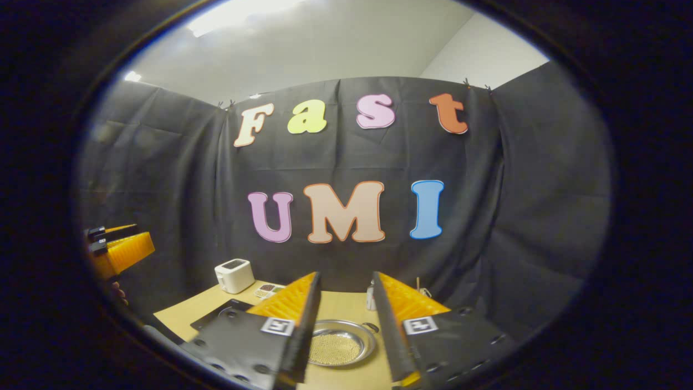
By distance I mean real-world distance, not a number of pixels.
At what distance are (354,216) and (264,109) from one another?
3.012ft

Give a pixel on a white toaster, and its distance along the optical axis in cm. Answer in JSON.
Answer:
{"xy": [234, 274], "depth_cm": 67.5}

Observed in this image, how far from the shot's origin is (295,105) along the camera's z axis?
884 millimetres

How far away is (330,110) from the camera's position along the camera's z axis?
0.847m

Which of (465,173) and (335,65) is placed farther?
(335,65)

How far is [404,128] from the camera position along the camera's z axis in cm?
78.3

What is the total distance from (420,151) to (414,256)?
570 mm

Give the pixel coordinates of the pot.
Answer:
(338, 344)

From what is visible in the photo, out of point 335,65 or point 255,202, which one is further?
point 335,65

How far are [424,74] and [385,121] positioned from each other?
120.5cm

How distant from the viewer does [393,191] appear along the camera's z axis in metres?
0.785

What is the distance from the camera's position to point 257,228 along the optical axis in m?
0.869

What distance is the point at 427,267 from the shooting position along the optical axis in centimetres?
74.9

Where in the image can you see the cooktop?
[209, 319]

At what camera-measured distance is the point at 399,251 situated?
77.5 cm

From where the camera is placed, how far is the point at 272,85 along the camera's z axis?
118.6 cm

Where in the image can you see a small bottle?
(370, 295)

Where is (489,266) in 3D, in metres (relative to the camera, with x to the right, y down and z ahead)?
(0.760, 0.426, 0.635)

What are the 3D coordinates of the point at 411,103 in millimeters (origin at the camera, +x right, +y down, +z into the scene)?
(345, -553, 780)

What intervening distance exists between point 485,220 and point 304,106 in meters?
1.210

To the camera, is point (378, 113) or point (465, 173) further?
point (378, 113)
